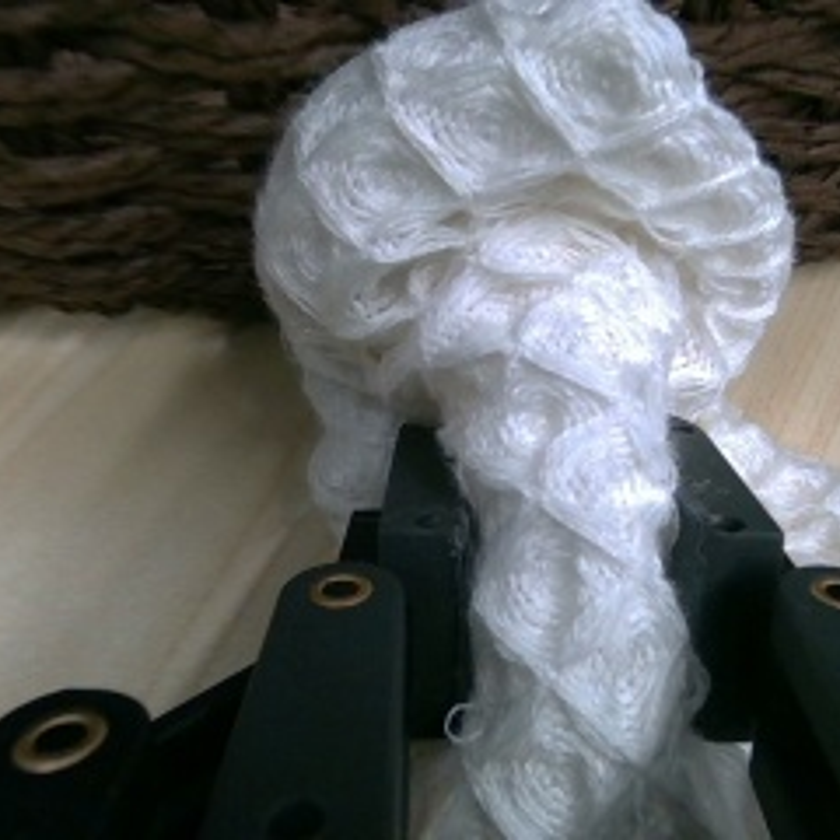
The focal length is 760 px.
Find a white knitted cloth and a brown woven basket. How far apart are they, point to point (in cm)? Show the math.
White knitted cloth: at (526, 225), depth ~ 7.8 cm
Brown woven basket: at (1, 148), depth ~ 9.6 cm
Offset in the image plane ~ 6.7 cm
Depth offset = 9.6 - 7.8 = 1.8 cm
Total distance = sqrt(offset in the image plane**2 + depth offset**2) = sqrt(6.7**2 + 1.8**2) = 6.9 cm
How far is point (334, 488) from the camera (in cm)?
9.9
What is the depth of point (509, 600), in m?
0.071
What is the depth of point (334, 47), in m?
0.076
